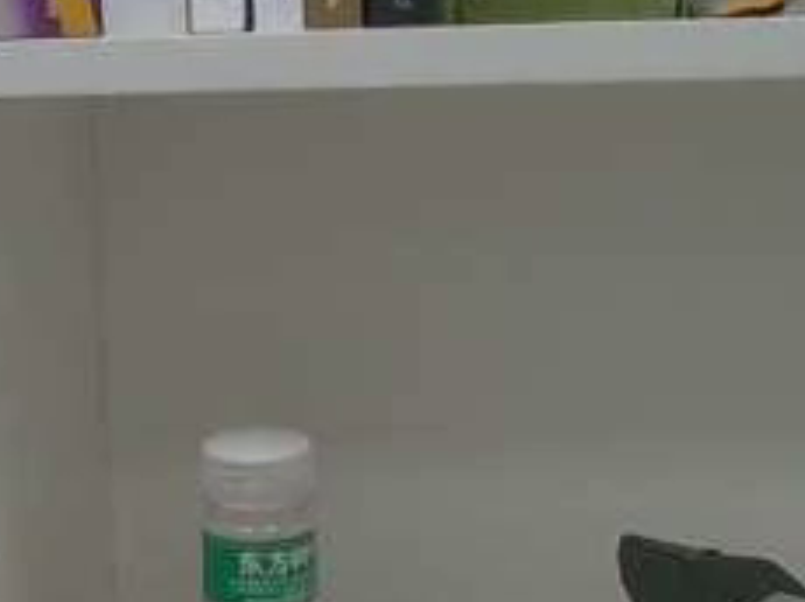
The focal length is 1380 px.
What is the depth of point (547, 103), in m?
0.646
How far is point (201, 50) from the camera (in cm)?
42.5
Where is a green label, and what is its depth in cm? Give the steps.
Position in the image: (250, 575)
Opposite edges: (204, 574), (316, 574)
Apparent size = 316 − 204 = 112 px
True size ≈ 3.9 cm
Depth = focal length × true size ÷ apparent size = 1380 × 3.9 ÷ 112 = 48.1 cm
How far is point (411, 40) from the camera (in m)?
0.418
